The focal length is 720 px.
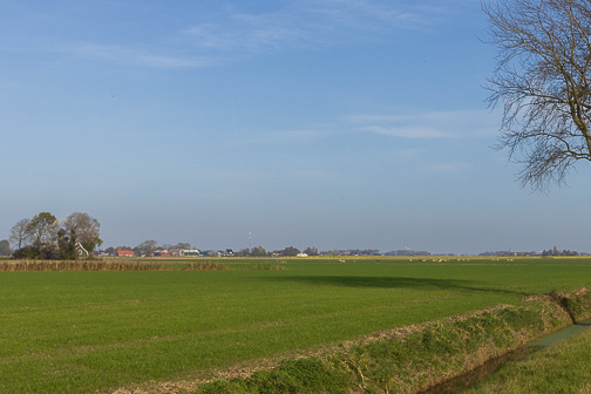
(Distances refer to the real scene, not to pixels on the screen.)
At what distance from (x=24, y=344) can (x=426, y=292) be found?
2997 centimetres

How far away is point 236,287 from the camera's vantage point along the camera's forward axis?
62.2 m

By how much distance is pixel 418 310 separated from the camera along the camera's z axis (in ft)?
118

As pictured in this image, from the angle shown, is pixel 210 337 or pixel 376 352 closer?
pixel 376 352

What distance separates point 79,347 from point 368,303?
19759 millimetres

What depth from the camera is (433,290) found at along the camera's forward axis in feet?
172

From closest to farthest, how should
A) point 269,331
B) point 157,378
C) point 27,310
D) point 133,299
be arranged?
1. point 157,378
2. point 269,331
3. point 27,310
4. point 133,299

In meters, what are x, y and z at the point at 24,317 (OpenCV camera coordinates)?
(-12.22, 5.38, 36.27)

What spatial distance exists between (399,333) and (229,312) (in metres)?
14.1

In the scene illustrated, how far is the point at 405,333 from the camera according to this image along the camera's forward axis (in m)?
25.3

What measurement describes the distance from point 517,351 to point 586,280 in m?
44.7

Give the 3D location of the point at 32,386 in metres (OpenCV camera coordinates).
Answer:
(-5.84, 4.23, 18.04)

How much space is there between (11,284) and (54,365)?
164 ft

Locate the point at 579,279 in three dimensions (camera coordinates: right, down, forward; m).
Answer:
(28.89, 8.55, 71.03)

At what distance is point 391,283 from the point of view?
6379cm

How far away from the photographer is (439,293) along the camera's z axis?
160ft

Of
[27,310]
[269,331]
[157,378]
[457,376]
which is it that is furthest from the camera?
[27,310]

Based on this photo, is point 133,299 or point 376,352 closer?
point 376,352

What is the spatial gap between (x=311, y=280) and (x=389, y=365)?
2017 inches

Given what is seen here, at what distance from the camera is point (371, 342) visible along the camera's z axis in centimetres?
2242

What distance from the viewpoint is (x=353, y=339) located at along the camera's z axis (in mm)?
24542

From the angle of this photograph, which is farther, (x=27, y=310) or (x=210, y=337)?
(x=27, y=310)

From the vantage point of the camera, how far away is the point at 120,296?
2057 inches
